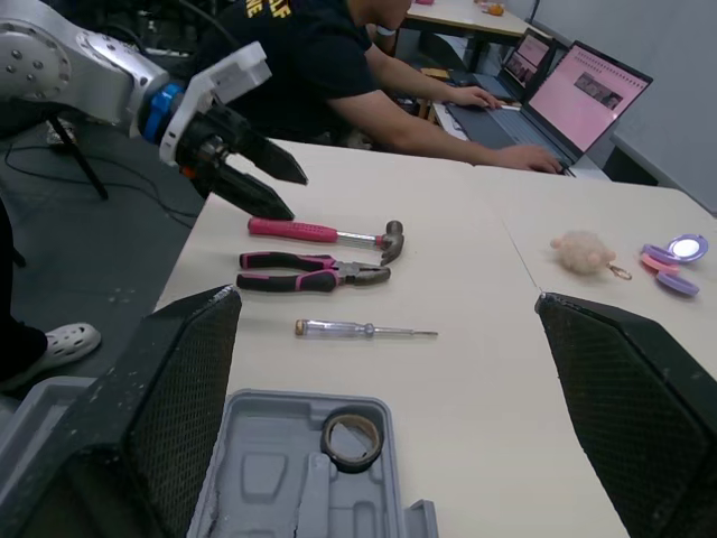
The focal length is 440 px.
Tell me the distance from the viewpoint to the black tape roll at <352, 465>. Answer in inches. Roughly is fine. 11 inches
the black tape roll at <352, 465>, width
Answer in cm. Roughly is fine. 4 centimetres
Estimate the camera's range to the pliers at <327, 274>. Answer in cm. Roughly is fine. 43 centimetres
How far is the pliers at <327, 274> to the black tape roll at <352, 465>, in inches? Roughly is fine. 8 inches
